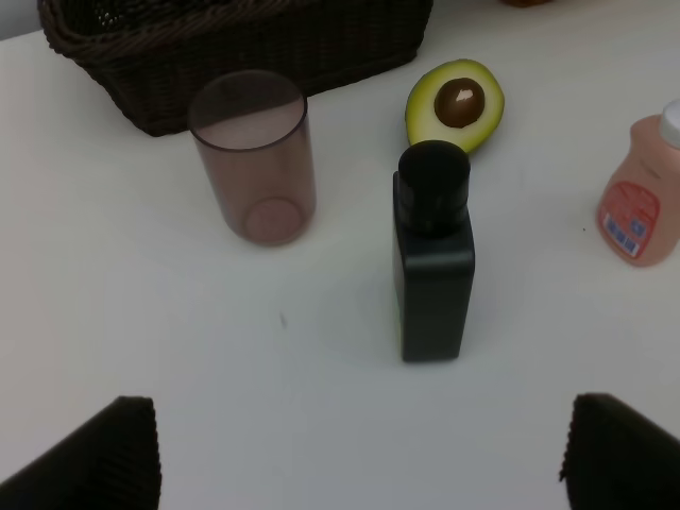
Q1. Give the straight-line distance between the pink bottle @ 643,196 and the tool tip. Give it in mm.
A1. The fingertips are 311 millimetres from the pink bottle @ 643,196.

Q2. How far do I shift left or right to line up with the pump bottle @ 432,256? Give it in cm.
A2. 3.7 centimetres right to line up with the pump bottle @ 432,256.

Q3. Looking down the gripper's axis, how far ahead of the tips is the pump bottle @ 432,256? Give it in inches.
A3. Around 6.6 inches forward.

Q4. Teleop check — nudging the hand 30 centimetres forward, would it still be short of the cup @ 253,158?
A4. nope

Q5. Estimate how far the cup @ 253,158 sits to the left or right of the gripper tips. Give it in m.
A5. 0.052 metres left to line up with the cup @ 253,158.

